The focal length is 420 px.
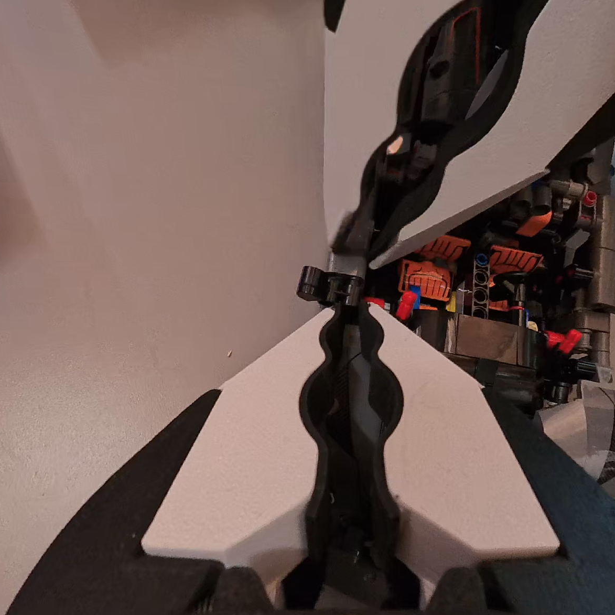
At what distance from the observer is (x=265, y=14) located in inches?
9.88

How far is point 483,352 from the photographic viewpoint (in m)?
0.146

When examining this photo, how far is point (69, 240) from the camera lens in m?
0.197

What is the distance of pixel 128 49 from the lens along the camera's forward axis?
23.3cm

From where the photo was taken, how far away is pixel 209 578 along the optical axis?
58 millimetres

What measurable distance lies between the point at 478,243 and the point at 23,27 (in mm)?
234

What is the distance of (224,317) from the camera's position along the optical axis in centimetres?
19.1

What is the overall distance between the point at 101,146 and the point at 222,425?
176mm

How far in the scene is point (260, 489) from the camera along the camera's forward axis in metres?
0.070

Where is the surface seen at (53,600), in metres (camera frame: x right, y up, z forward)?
(-0.034, -0.040, 0.057)

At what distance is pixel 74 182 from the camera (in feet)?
0.677

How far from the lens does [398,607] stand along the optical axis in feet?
0.429

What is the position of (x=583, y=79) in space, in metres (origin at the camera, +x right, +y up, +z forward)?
(0.062, 0.050, 0.093)

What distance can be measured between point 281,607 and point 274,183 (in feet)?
0.610

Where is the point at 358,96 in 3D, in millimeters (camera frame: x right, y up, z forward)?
(14, 51, 111)

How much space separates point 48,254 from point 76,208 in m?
0.023
